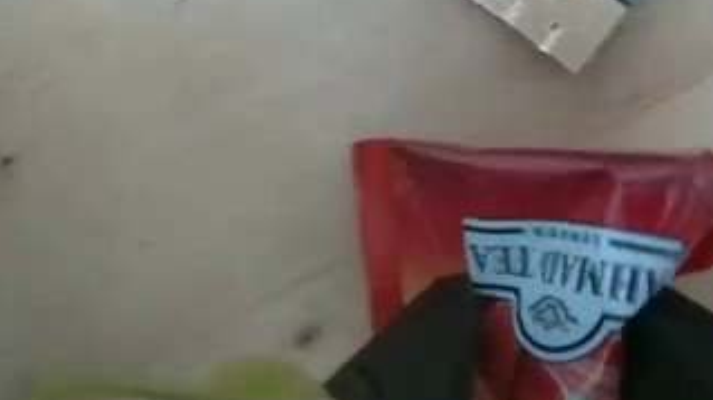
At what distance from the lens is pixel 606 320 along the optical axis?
0.259 ft

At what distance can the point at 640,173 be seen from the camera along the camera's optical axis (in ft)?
0.24

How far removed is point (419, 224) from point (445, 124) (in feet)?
0.04

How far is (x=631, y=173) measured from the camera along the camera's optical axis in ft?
0.24

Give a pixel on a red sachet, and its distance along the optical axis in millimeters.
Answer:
(562, 291), 80 millimeters

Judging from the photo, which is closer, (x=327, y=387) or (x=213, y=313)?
(x=327, y=387)

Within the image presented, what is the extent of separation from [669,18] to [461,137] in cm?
2.7

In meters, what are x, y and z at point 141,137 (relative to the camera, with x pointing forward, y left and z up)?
(0.090, 0.025, 0.008)

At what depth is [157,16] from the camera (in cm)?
8.6

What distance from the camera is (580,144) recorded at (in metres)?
0.08

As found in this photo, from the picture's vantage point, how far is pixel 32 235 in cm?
9.6

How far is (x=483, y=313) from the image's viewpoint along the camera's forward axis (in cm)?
8.3

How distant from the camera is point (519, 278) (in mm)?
81

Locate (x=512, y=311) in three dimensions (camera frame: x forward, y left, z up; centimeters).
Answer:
(8.2, -1.8, -1.3)

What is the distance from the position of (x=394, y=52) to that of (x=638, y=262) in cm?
3.6

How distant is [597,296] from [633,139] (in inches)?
0.73
